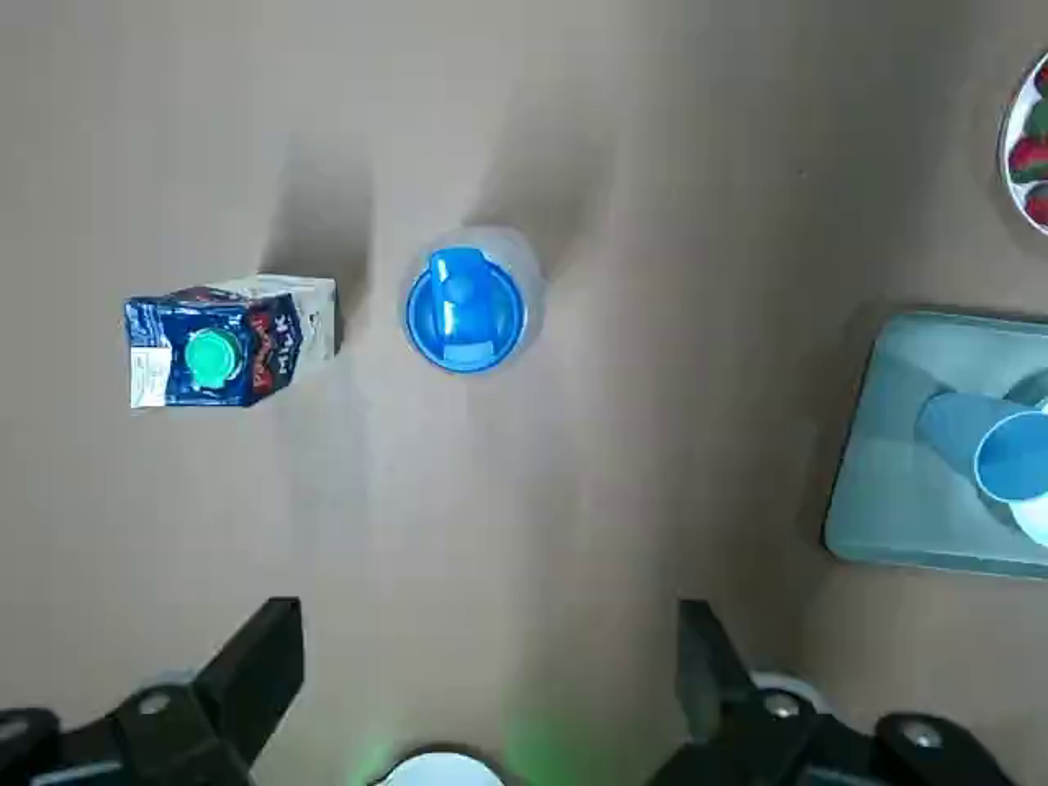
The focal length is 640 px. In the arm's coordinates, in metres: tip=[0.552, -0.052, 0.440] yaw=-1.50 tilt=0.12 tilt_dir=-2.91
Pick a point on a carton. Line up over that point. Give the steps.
Carton: pixel (230, 344)
Where the gripper would land: (516, 338)
Gap right in the picture ~ -0.187 m
Gap up in the picture ~ 0.023 m
Picture right, in the arm's axes = (cos(yaw), sin(yaw)) = (cos(-1.50), sin(-1.50)) = (0.071, -0.997)
Picture up, in the arm's axes = (-sin(yaw), cos(yaw)) = (0.997, 0.071)
Move = gap right * picture right + gap up * picture up = -0.187 * (0.071, -0.997) + 0.023 * (0.997, 0.071) = (0.010, 0.188) m
Goal = tip + move = (0.552, -0.052) + (0.010, 0.188) = (0.562, 0.136) m
Distance to move = sqrt(0.010**2 + 0.188**2) = 0.188 m
Lined up before moving (within 0.02 m)? 0.188 >= 0.02, so no
